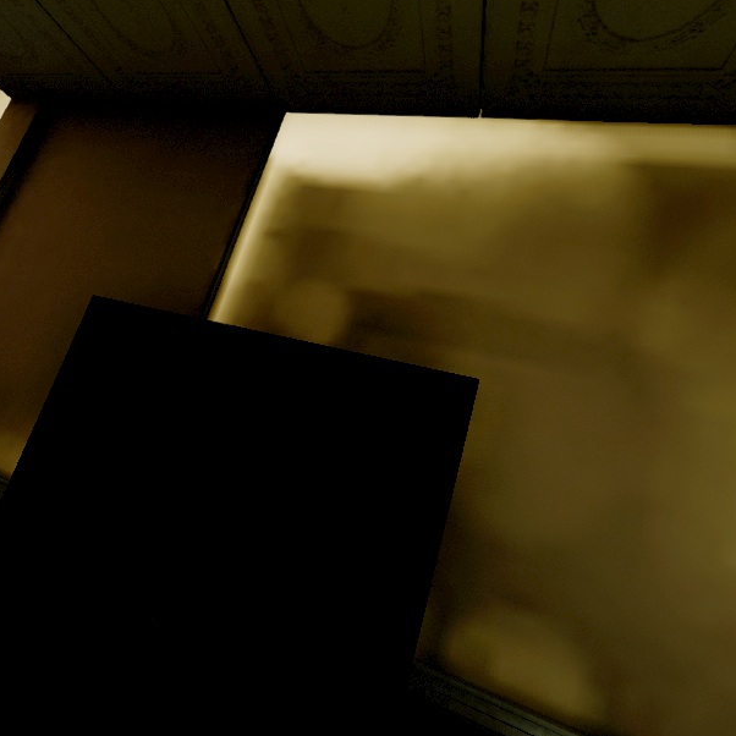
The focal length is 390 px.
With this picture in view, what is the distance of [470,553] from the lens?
129 centimetres

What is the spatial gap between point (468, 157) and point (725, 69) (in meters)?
0.84

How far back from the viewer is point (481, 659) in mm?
1204

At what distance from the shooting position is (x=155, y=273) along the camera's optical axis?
1.94m

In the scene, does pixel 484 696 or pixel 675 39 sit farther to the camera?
pixel 675 39

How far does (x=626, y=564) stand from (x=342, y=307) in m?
1.31

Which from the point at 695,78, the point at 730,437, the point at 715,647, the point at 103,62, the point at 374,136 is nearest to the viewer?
the point at 715,647

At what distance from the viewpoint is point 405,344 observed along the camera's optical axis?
1.54 m

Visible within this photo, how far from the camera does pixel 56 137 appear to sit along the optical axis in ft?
7.93

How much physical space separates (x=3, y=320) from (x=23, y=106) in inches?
58.2

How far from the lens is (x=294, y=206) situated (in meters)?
1.84

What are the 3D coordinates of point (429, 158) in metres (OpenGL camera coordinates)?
(0.27, 0.93, -1.74)

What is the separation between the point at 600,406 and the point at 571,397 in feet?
0.30

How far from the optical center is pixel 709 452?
47.7 inches

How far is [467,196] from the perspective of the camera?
164 cm

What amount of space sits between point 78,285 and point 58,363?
42 centimetres

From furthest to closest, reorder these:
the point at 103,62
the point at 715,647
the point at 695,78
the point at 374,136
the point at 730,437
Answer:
1. the point at 103,62
2. the point at 374,136
3. the point at 695,78
4. the point at 730,437
5. the point at 715,647

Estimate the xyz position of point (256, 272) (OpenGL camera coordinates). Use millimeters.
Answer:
(-511, 441, -1796)

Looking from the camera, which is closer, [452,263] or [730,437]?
[730,437]

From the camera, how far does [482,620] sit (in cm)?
123

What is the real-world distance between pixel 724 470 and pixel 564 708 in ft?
2.80

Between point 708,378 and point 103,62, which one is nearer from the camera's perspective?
point 708,378

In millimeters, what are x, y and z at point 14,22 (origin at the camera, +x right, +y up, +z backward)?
(-1752, 1712, -1953)
